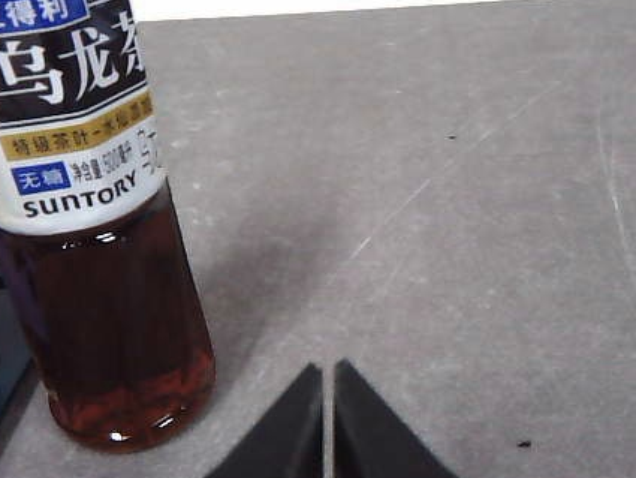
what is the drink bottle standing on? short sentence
The bottle is standing on a scuffed grey surface.

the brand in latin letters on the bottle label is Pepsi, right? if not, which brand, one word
Suntory

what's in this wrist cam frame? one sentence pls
A Suntory oolong tea bottle stands at the left on a scratched grey surface, with dark gripper fingers poking in at the bottom.

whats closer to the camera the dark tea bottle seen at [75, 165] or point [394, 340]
The dark tea bottle seen at [75, 165].

